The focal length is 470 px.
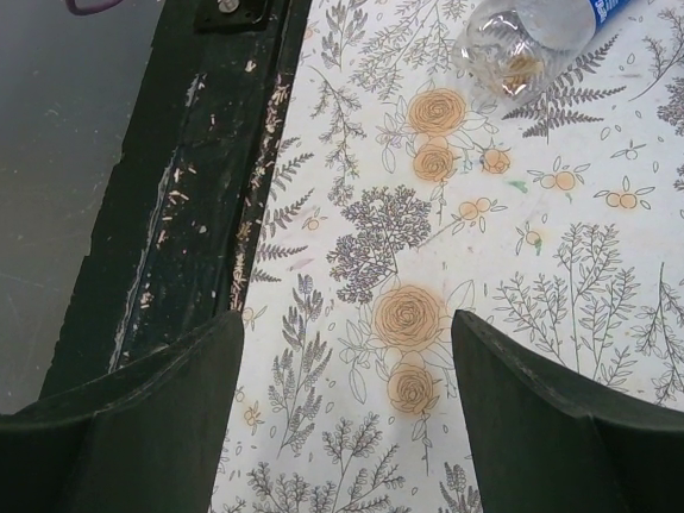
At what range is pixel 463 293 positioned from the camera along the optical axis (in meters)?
0.274

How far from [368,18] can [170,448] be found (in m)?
0.366

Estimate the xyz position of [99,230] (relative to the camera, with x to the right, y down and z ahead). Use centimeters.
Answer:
(-18.9, -2.0, 36.6)

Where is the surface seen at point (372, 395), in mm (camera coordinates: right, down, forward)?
(18, 80, 267)

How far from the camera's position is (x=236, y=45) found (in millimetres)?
407

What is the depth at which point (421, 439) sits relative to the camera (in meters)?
0.251

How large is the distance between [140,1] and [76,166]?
18.5cm

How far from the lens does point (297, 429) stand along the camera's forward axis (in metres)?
0.271

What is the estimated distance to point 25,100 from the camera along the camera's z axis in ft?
1.475

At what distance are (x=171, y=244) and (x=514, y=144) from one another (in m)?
0.250

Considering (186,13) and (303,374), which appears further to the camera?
(186,13)

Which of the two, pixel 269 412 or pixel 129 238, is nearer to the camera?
pixel 269 412

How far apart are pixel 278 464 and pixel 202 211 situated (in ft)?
0.618

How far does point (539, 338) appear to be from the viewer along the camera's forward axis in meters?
0.254

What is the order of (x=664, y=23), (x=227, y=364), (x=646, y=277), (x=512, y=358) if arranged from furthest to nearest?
(x=664, y=23), (x=646, y=277), (x=227, y=364), (x=512, y=358)

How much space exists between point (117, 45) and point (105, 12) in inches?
2.19

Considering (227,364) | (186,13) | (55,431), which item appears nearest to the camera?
(55,431)

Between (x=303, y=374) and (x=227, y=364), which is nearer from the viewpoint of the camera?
(x=227, y=364)

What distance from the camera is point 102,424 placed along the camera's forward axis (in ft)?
0.224

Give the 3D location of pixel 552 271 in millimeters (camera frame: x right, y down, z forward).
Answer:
(121, 9, 265)

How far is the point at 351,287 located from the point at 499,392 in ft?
0.637

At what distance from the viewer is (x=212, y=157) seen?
36.8 centimetres

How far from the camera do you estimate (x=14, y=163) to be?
0.421m
